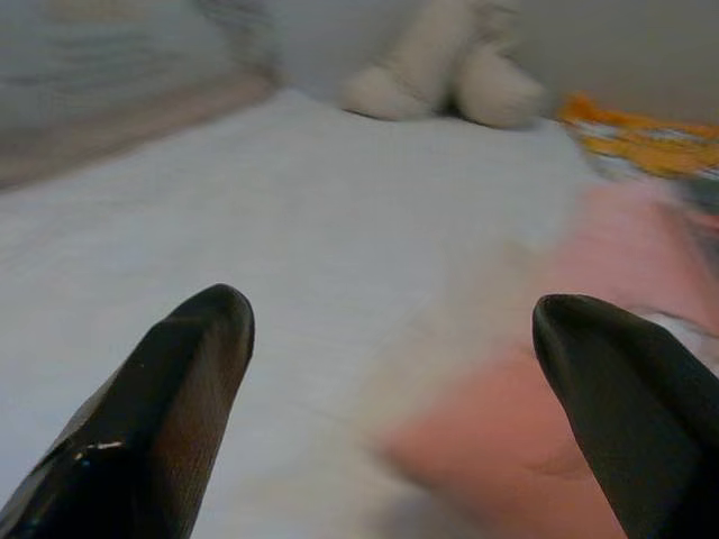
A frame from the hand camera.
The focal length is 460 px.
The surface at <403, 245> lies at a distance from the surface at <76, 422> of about 481 mm.
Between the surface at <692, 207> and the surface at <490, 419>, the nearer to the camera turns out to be the surface at <490, 419>.
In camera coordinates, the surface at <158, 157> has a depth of 771 mm.
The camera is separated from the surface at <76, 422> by 61 mm.
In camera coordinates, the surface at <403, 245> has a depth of 531 mm.
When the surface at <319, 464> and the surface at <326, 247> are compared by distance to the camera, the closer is the surface at <319, 464>.
